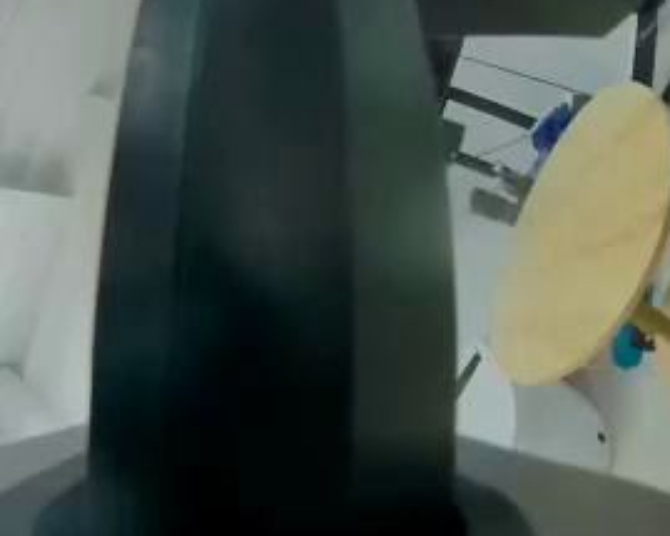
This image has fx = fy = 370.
Which is closer to the camera if you compare the surface at 479,375 and the table at 589,225? -> the table at 589,225
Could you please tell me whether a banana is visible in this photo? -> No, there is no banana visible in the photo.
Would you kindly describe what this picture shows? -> A large, dark, blurry object fills the middle of the view, with a round wooden surface, some blue items and dark bars on the right against a pale background.
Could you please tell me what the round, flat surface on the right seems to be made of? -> Light-coloured wood
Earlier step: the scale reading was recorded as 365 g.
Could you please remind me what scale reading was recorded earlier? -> 365 g
